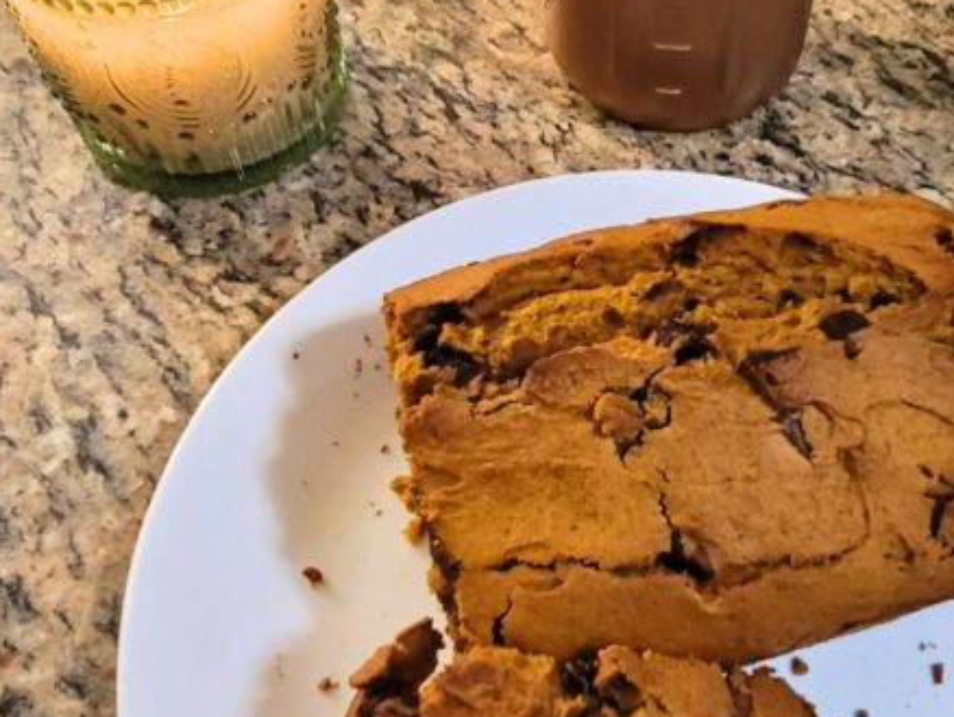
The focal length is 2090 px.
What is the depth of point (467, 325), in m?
0.456
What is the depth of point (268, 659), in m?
0.453
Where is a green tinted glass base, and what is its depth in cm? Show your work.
Position in the image: (229, 175)
Edges: (118, 184), (340, 118)
Apparent size = √((340 - 118)² + (184 - 118)²) = 232 px
Real size ≈ 6.2 cm
Depth = focal length · real size / apparent size = 2090 · 6.2 / 232 = 55.9 cm
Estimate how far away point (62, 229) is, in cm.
55.4
